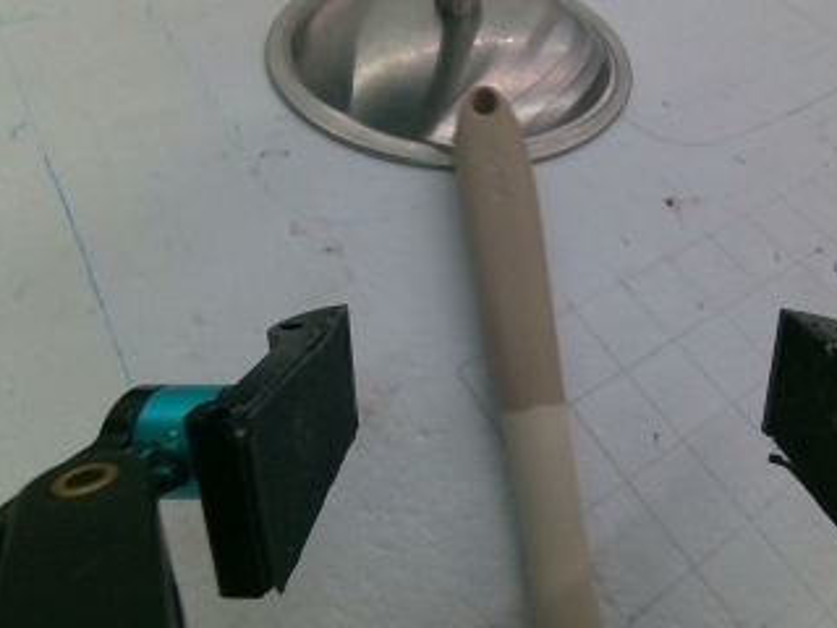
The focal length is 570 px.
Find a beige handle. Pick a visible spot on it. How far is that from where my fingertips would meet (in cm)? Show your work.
Where the fingertips would meet: pixel (553, 351), depth: about 11.4 cm
Beige handle: pixel (490, 150), depth: about 18.4 cm
Forward = object depth - fingertip depth = 18.4 - 11.4 = 7.0 cm
Right of the fingertips: about -1.4 cm
Down from the fingertips: about -6.0 cm
Total distance = sqrt(forward^2 + right^2 + down^2) = sqrt(7.0^2 + (-1.4)^2 + (-6.0)^2) = 9.3 cm
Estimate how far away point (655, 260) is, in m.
0.183
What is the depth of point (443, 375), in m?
0.151
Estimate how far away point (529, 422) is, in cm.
14.1
